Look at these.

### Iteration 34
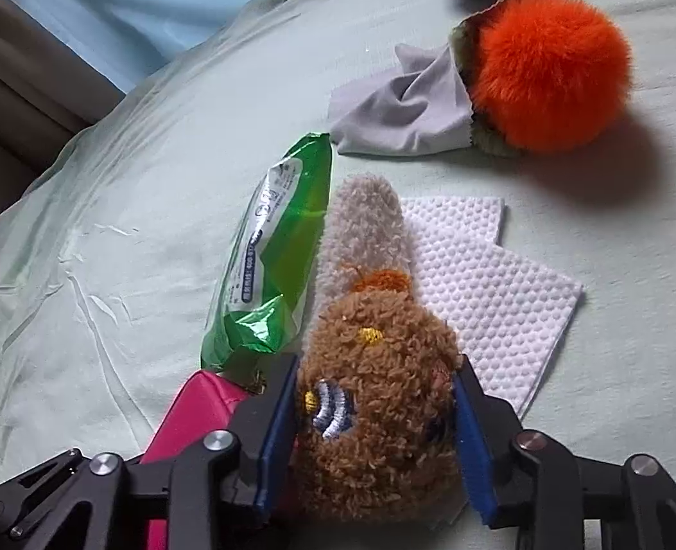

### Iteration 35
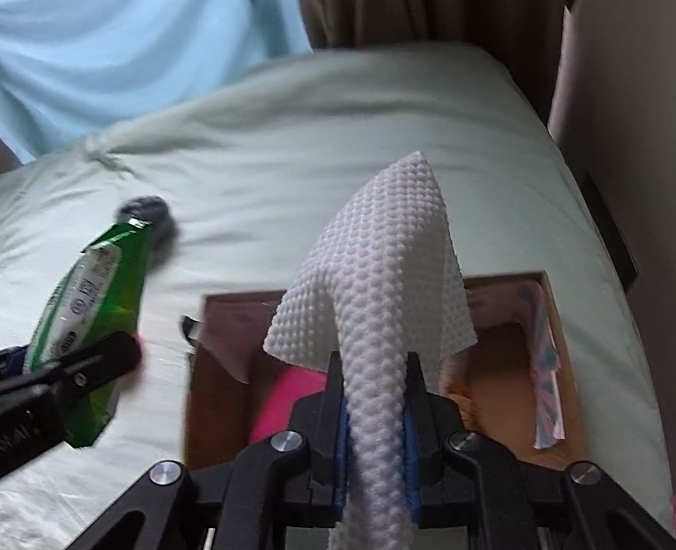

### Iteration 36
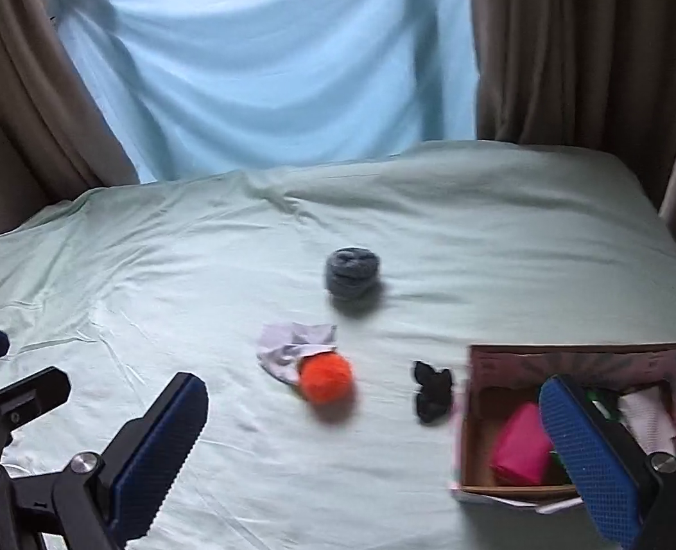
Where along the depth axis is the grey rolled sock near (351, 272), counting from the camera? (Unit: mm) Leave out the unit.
593
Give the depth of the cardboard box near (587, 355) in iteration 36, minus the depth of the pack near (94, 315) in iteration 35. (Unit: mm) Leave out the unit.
241
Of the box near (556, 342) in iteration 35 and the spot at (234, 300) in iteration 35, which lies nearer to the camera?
box near (556, 342) in iteration 35
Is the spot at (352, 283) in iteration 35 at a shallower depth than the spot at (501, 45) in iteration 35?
yes
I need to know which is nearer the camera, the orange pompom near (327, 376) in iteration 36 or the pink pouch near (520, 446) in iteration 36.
pink pouch
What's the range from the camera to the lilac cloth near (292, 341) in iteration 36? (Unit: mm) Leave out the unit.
598
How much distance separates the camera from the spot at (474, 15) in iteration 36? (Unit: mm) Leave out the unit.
630
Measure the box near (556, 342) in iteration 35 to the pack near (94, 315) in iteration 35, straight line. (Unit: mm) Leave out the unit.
294
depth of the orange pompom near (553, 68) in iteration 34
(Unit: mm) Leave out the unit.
108
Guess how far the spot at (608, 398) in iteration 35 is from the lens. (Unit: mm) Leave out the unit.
306
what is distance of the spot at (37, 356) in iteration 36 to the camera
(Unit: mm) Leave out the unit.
701
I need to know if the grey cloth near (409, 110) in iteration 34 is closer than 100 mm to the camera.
no
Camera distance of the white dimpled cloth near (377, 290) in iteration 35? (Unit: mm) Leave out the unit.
108
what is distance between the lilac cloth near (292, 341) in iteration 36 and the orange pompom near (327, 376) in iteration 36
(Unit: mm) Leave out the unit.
119
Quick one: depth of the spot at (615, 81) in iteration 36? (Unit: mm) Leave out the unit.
657
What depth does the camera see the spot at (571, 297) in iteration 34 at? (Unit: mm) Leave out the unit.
115
